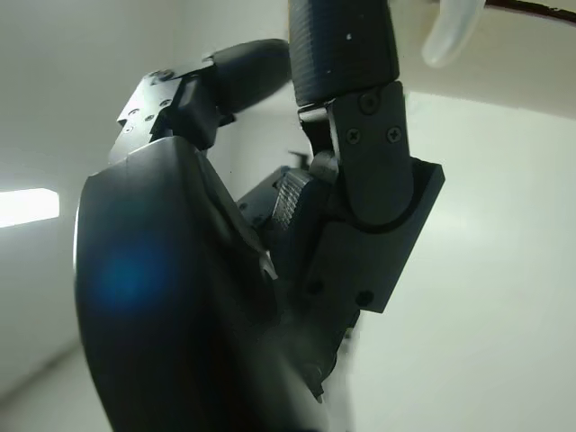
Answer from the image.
Q: What distance is there between the surface at (443, 217) and the surface at (548, 324) in centimeters?
A: ~17.7 centimetres
Q: Which would the camera see as farther away: the surface at (545, 373) or the surface at (443, 217)?
A: the surface at (443, 217)
Q: Can you tell me which is farther away, the surface at (423, 244) or the surface at (482, 337)?
A: the surface at (423, 244)
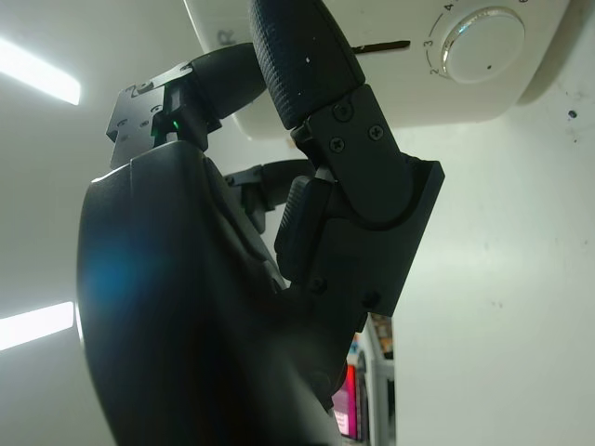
Q: What distance is there between the surface at (256, 119) and the surface at (442, 71) in centimeters?
A: ~9.9 centimetres
Q: Which would the camera see as farther away: the surface at (502, 181) or the surface at (472, 103)?
A: the surface at (502, 181)
